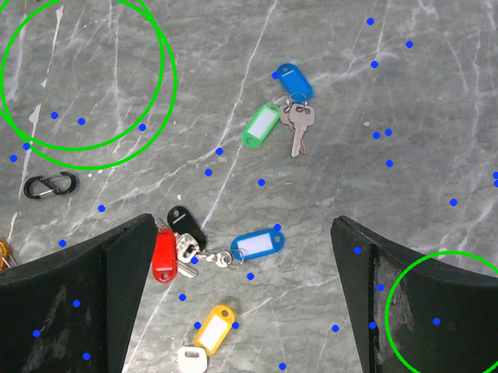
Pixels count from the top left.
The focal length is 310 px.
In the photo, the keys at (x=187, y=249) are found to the left of the gripper.
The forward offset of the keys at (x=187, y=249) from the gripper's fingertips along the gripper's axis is 49 millimeters.
